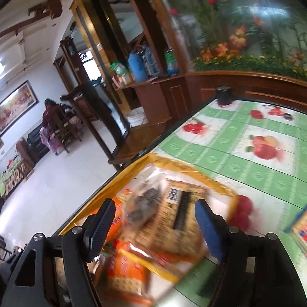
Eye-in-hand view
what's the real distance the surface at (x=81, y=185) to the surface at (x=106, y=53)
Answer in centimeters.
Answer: about 179.6 centimeters
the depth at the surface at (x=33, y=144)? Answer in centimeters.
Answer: about 316.9 centimeters
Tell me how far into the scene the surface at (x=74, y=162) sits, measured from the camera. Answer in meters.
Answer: about 2.235 meters
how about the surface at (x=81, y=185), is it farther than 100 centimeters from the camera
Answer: yes
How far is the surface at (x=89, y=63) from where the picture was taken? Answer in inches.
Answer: about 135.4 inches
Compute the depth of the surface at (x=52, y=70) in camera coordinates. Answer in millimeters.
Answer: about 3300 millimeters
